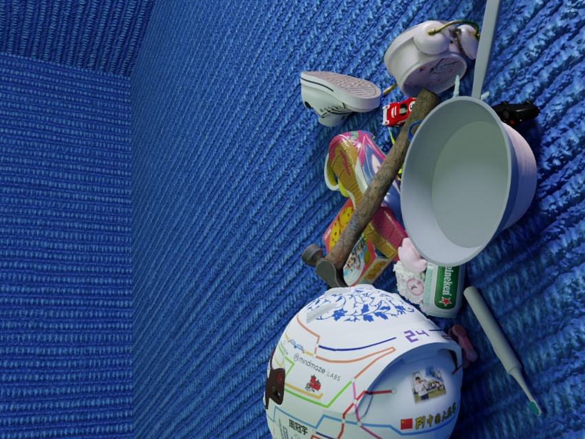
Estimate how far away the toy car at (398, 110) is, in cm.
103.5
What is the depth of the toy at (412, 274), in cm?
92.9
